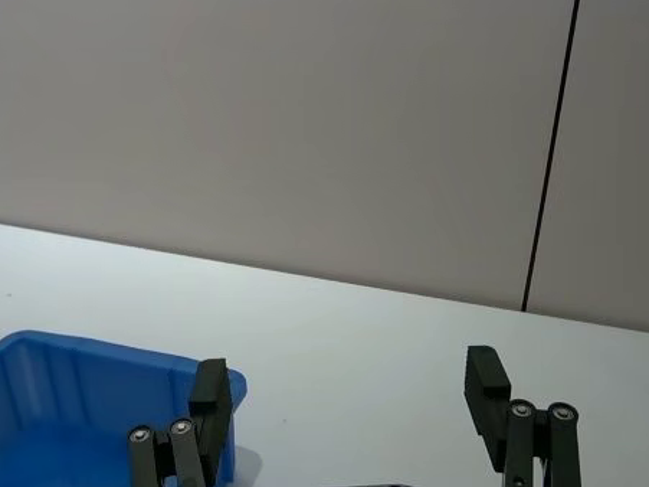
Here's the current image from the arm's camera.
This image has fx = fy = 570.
Q1. Point (255, 432) is how far from the camera? Roughly is fine.
A1. 0.42 metres

Q2. quick q: point (17, 304) under 0.33 metres from the cam?
A2. No

Q3. Estimate the distance from the camera to point (91, 457). Roughly is fine.
A3. 0.39 metres

Q4. For this image, determine the depth of point (574, 94). Roughly is fine.
A4. 0.48 metres

